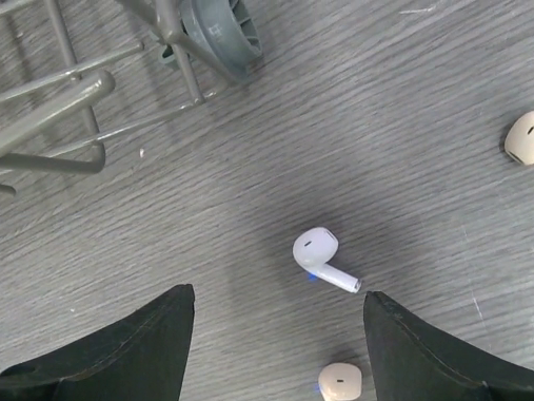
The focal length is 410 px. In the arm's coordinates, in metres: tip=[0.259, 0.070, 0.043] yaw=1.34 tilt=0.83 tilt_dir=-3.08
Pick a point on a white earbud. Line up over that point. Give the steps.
White earbud: at (317, 245)
Where the gripper would land: (300, 288)
Gap right in the image ≈ 0.011 m
Gap up in the image ≈ 0.020 m
Image right, in the arm's axes = (cos(yaw), sin(yaw)) = (cos(1.34), sin(1.34)) = (0.229, 0.973)
Image up, in the arm's axes = (-sin(yaw), cos(yaw)) = (-0.973, 0.229)
Move = gap right * image right + gap up * image up = 0.011 * (0.229, 0.973) + 0.020 * (-0.973, 0.229) = (-0.017, 0.015) m
Goal = tip + move = (0.259, 0.070) + (-0.017, 0.015) = (0.242, 0.085) m
Distance to move = sqrt((-0.017)^2 + 0.015^2) = 0.023 m
Lined up before the move (within 0.02 m)? 0.023 >= 0.02, so no
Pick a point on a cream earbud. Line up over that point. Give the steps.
Cream earbud: at (340, 379)
Where the gripper would land: (300, 288)
Gap right in the image ≈ 0.020 m
Gap up in the image ≈ -0.033 m
Image right, in the arm's axes = (cos(yaw), sin(yaw)) = (cos(1.34), sin(1.34)) = (0.229, 0.973)
Image up, in the arm's axes = (-sin(yaw), cos(yaw)) = (-0.973, 0.229)
Move = gap right * image right + gap up * image up = 0.020 * (0.229, 0.973) + (-0.033) * (-0.973, 0.229) = (0.037, 0.012) m
Goal = tip + move = (0.259, 0.070) + (0.037, 0.012) = (0.296, 0.082) m
Distance to move = sqrt(0.037^2 + 0.012^2) = 0.039 m
Lined up before the move (within 0.02 m)? 0.039 >= 0.02, so no
